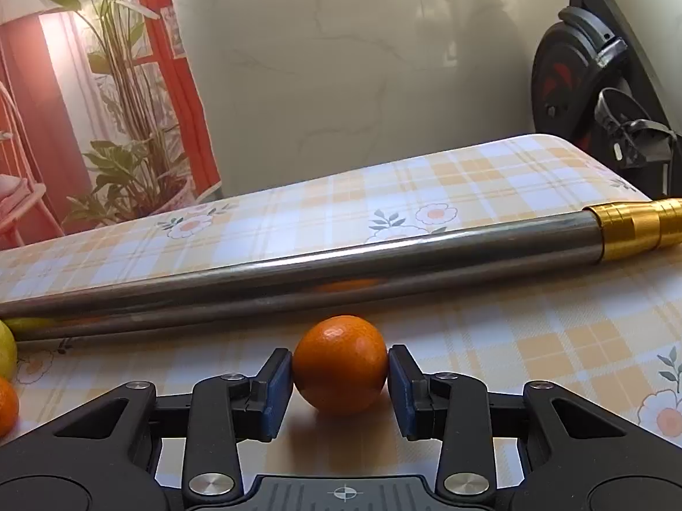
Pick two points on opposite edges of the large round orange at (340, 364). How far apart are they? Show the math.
Physical size: about 3.2 cm
Edges: (340, 315), (340, 415)
Apparent size = 415 - 315 = 100 px
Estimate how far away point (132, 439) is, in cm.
6.6
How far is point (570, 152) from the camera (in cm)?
32.6
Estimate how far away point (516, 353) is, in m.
0.166
